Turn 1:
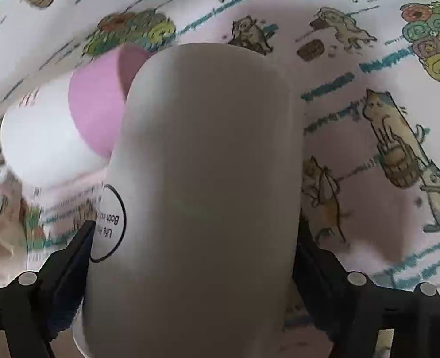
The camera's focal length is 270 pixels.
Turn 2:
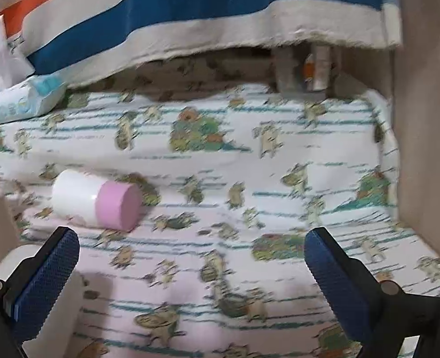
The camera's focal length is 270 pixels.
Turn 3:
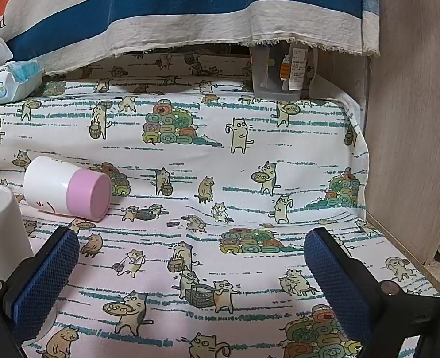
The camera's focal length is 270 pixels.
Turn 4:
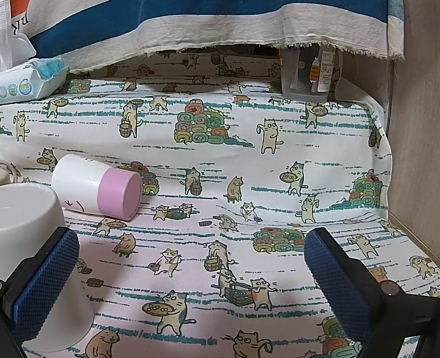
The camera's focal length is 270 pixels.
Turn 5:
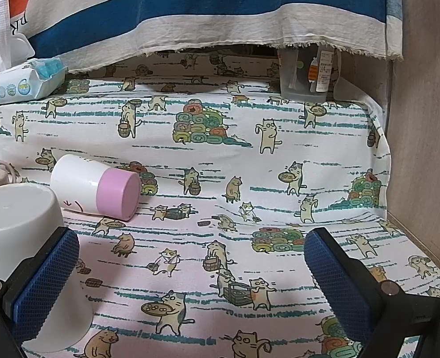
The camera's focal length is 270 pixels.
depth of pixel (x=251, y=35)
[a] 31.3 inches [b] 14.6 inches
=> [b]
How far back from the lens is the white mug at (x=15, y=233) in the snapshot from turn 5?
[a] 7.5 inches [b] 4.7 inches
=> [b]
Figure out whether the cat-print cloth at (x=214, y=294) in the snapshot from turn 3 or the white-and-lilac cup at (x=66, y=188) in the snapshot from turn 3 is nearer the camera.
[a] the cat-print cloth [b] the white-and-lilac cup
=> [a]
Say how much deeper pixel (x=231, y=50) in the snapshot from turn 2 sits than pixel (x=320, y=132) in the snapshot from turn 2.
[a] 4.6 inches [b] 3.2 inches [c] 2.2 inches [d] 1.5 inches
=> [a]
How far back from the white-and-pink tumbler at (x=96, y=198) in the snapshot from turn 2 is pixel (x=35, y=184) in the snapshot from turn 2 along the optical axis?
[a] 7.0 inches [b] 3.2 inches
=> [b]
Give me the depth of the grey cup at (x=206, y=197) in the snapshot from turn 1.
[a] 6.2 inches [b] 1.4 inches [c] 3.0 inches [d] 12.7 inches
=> [c]
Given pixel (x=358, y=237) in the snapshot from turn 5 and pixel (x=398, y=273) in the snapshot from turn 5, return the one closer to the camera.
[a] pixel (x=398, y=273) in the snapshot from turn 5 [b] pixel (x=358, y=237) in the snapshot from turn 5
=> [a]
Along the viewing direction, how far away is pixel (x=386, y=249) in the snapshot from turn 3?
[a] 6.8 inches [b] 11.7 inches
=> [b]
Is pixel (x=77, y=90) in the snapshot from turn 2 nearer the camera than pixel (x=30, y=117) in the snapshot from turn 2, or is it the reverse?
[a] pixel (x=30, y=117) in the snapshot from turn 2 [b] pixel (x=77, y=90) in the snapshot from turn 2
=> [a]
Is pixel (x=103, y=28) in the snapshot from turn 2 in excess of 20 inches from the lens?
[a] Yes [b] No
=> [b]
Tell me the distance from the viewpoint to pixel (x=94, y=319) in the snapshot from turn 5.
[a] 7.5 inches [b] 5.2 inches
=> [a]
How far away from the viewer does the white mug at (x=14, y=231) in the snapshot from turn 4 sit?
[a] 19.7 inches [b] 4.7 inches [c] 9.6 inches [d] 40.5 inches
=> [b]
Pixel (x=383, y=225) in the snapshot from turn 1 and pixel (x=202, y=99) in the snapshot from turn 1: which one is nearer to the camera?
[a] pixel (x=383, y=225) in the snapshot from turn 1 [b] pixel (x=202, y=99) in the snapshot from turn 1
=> [b]
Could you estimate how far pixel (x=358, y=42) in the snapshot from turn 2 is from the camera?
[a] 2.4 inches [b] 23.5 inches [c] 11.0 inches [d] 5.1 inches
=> [c]
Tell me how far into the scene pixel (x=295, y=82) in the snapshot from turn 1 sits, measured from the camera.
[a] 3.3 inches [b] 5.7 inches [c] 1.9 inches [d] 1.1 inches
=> [b]
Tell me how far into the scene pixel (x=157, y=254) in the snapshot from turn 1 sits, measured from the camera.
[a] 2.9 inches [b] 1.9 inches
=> [a]
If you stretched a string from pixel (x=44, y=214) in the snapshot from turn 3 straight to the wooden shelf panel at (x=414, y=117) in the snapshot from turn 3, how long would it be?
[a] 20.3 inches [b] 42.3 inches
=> [a]
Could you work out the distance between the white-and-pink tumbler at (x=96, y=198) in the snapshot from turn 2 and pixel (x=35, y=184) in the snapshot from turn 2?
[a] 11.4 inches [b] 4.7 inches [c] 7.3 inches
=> [c]
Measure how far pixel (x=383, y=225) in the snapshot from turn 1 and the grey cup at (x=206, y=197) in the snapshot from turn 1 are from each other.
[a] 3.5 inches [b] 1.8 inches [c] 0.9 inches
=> [a]
